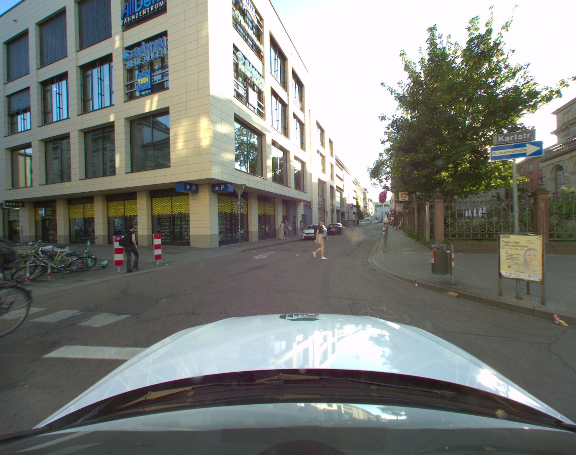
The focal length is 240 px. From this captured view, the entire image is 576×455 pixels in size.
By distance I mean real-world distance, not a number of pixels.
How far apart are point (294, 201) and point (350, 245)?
10571 mm

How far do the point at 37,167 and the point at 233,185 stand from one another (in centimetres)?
1669

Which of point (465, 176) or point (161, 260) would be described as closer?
point (161, 260)

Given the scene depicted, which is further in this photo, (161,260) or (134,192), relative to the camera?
(134,192)

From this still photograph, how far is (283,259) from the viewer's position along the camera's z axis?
36.4 feet

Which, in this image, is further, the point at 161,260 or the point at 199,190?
the point at 199,190

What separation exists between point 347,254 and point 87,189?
17.6 m

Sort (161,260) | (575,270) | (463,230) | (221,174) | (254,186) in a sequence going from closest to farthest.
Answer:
1. (575,270)
2. (161,260)
3. (463,230)
4. (221,174)
5. (254,186)

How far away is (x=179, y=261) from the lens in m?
10.7

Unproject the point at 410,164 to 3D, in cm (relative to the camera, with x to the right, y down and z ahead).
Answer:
(614, -310, 1173)

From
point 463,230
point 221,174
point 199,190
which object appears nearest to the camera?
point 463,230

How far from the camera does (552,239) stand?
8.99 m

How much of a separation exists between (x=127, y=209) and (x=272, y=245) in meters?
10.9

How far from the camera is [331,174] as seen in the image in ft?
155

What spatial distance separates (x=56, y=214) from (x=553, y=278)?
3068 cm

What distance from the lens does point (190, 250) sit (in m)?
14.4

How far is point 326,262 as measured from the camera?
1012cm

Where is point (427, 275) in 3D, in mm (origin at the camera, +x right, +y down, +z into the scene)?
(4149, 1394, 7016)

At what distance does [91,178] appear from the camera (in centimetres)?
1760

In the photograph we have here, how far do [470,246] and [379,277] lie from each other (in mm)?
5481

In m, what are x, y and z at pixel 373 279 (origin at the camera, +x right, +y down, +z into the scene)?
(2.46, 1.46, 6.86)

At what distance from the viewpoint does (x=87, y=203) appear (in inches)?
761

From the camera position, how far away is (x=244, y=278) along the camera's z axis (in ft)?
23.9
